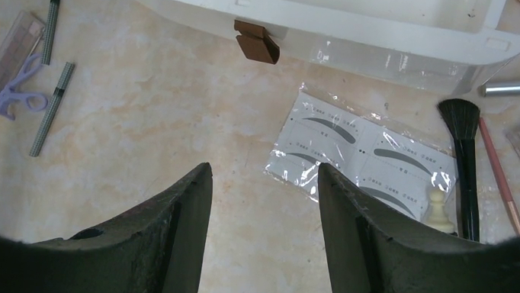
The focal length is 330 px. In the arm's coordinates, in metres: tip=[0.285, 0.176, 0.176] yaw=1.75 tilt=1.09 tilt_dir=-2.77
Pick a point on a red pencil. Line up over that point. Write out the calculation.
Red pencil: pixel (501, 181)
Going straight down, the gripper lands at: (329, 178)
Error right in the picture ≈ 0.133 m
Error up in the picture ≈ -0.004 m
Picture right, in the arm's axes = (cos(yaw), sin(yaw)) = (cos(1.75), sin(1.75)) = (-0.178, 0.984)
Picture up, in the arm's axes = (-sin(yaw), cos(yaw)) = (-0.984, -0.178)
Move = error right * picture right + error up * picture up = 0.133 * (-0.178, 0.984) + (-0.004) * (-0.984, -0.178) = (-0.020, 0.132) m
New position = tip + move = (0.285, 0.176) + (-0.020, 0.132) = (0.265, 0.308) m
Length of the move = sqrt((-0.020)^2 + 0.132^2) = 0.134 m
Lined up to begin with (within 0.02 m)? 0.134 >= 0.02, so no
